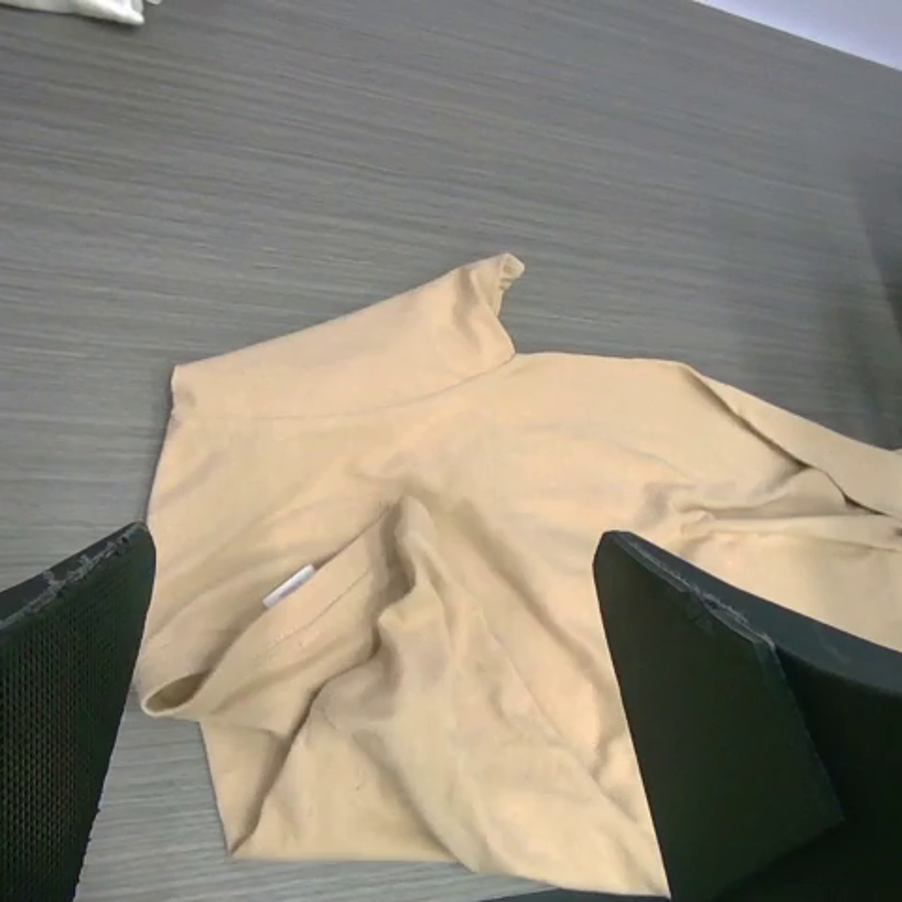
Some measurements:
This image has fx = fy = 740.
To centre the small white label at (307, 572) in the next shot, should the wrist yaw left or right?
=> left
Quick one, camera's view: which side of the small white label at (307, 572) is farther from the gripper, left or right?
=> left
